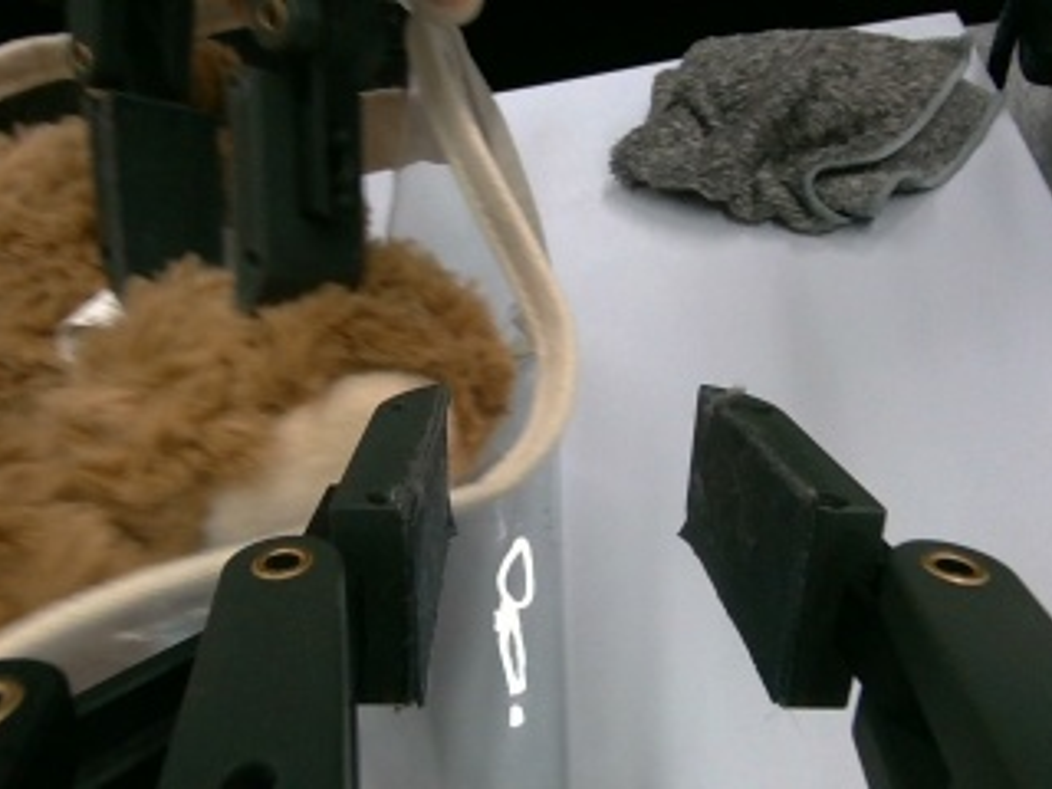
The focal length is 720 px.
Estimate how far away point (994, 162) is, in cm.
34.4
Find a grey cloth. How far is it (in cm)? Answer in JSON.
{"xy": [807, 123], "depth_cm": 34.8}
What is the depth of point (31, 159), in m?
0.15
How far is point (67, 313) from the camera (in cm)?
12.9
